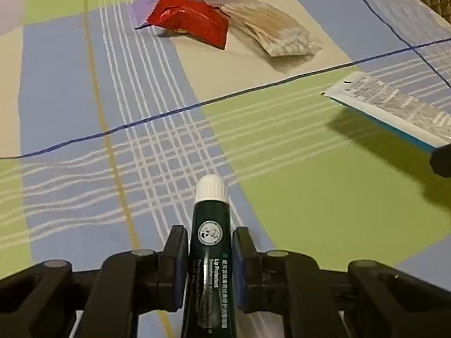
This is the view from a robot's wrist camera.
**Thinking about the red packet, would the white cap at pixel <212, 187> need to go farther away from the camera or closer to the camera to end up in the same spot?**
farther

**the move from the red packet at pixel <176, 12> to the green tube at pixel <208, 308> in camera left/right, up/down, forward/back? Use m.**
right by 0.03 m, down by 0.16 m, back by 0.23 m

**Which vertical direction in the frame gets the red packet over to the white cap at pixel <212, 187>?**
down

